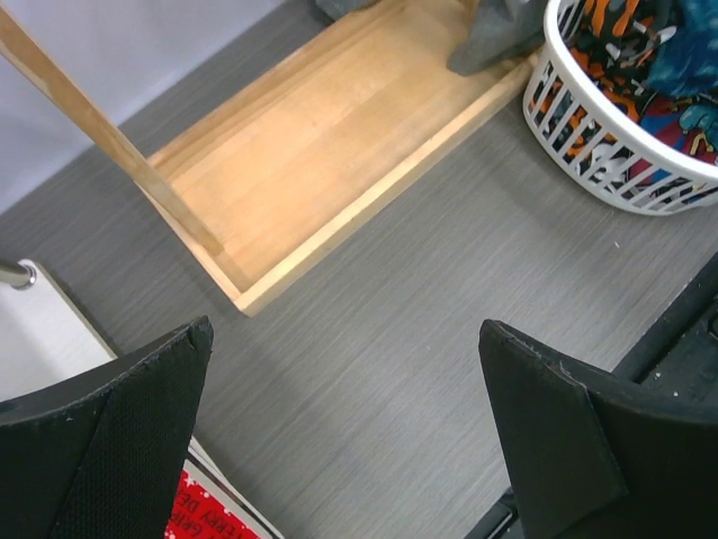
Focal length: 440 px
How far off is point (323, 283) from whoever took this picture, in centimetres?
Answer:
Approximately 57.0 centimetres.
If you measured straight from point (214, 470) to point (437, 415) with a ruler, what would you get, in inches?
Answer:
Looks like 10.1 inches.
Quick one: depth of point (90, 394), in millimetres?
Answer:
Maybe 83 millimetres.
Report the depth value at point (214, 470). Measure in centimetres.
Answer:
Estimated at 40.4 centimetres.
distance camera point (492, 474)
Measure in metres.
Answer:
0.506 metres from the camera.
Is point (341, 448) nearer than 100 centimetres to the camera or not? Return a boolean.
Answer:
True
